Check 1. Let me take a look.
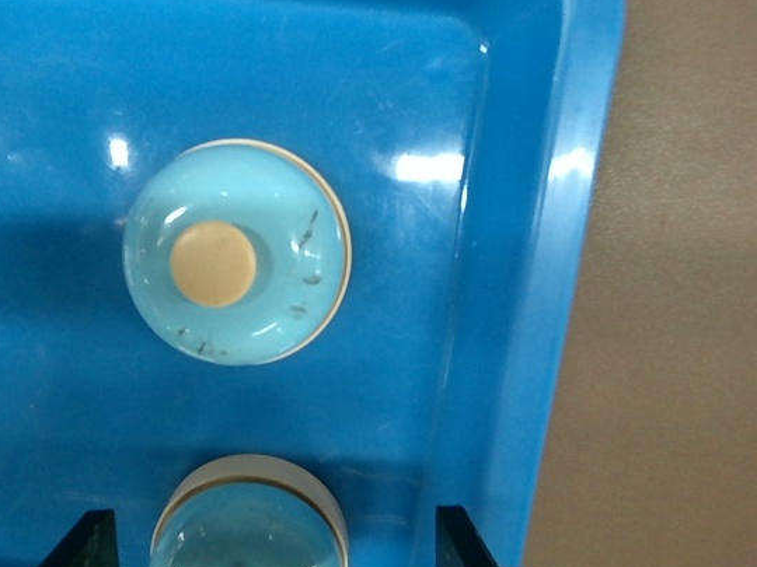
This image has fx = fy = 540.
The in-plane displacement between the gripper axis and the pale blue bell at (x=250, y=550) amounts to 6 mm left and 3 mm down.
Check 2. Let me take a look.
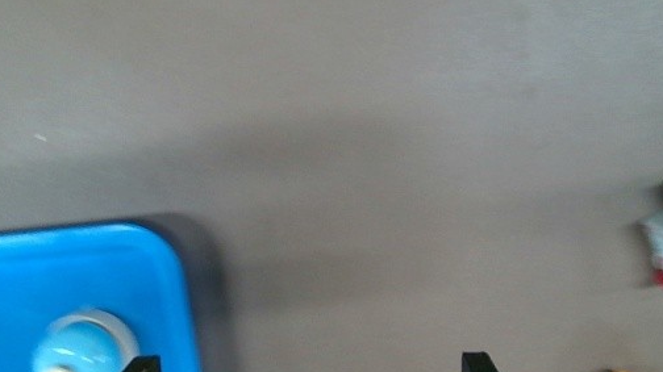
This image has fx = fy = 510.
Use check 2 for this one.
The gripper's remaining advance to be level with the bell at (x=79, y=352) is 161 mm.
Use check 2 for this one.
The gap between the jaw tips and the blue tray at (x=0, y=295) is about 316 mm.
